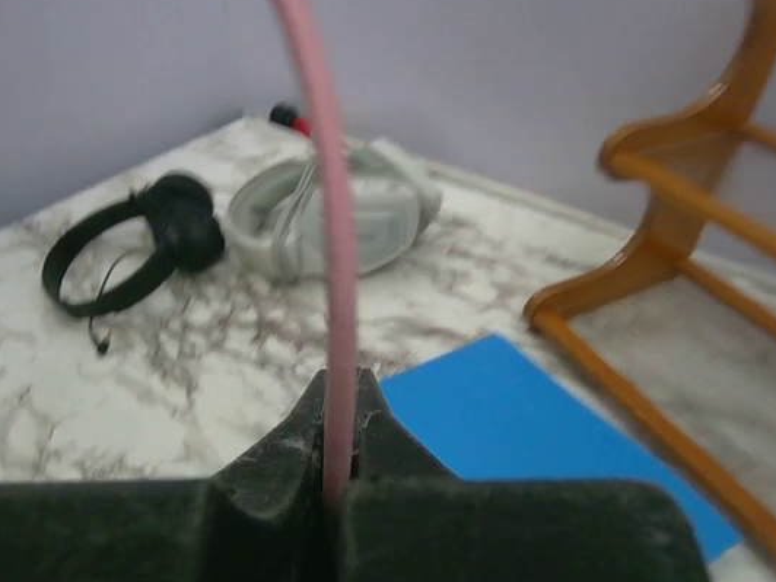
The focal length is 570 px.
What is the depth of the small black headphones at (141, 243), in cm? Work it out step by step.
Physical size: about 17.4 cm
Endpoints: (47, 291), (213, 207)
Apparent size = sqrt((213 - 47)^2 + (291 - 207)^2) = 186 px
Distance = focal length * physical size / apparent size = 570 * 17.4 / 186 = 53.3 cm
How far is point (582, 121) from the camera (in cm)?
59.6
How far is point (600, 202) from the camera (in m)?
0.635
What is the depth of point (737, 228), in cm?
33.7
